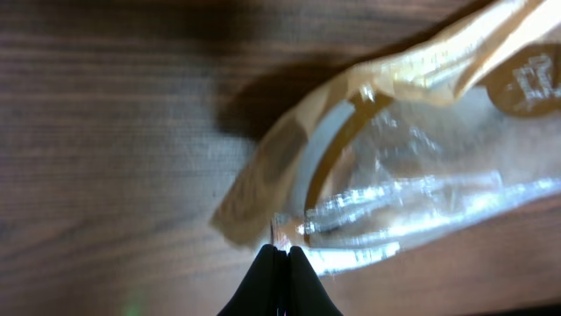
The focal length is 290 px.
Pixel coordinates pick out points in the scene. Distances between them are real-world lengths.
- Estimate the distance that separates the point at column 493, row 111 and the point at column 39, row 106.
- roughly 16.5 centimetres
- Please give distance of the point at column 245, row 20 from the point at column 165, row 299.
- roughly 17.9 centimetres
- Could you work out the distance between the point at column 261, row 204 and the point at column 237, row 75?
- roughly 4.9 centimetres
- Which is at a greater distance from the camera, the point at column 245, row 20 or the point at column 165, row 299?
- the point at column 165, row 299
